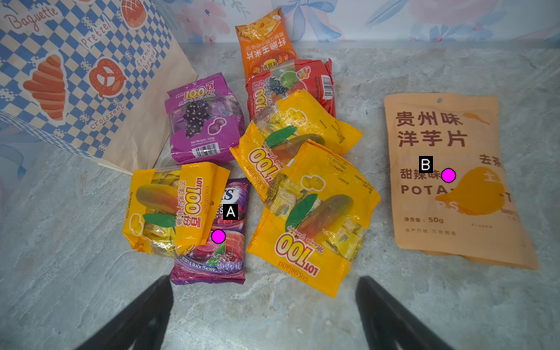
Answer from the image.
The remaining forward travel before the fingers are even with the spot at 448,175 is 0.192 metres.
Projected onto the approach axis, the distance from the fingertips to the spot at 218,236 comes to 0.181 metres.
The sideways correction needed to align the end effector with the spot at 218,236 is 0.083 metres to the left.
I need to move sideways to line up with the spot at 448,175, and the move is 0.259 metres to the right.
